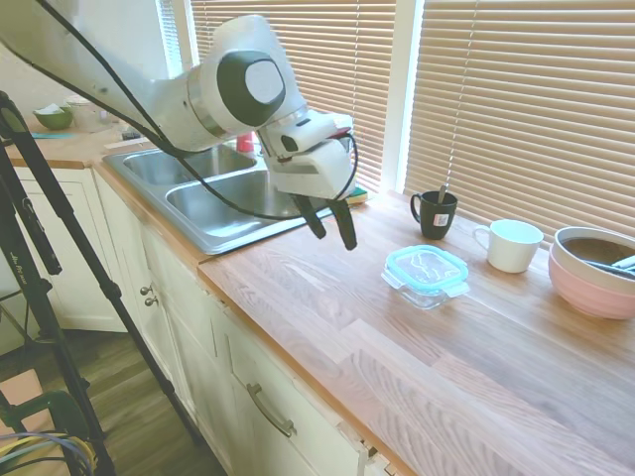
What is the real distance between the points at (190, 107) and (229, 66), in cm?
6.7
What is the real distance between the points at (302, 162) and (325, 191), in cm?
5.5
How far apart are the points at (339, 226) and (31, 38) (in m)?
0.411
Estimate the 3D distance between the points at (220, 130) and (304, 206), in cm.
23.3
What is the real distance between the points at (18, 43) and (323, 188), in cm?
35.3
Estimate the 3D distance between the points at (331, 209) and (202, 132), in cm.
21.3
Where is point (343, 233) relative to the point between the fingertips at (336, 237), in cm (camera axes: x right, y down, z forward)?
0.8, -0.6, -5.7
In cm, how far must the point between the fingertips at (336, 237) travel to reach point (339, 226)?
6.3
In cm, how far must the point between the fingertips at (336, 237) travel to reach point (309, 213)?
6.3
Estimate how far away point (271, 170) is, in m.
0.663
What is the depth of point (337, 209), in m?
0.574
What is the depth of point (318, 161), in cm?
50.5
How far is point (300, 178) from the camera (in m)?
0.590
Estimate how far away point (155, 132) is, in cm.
48.4
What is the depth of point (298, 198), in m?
0.661
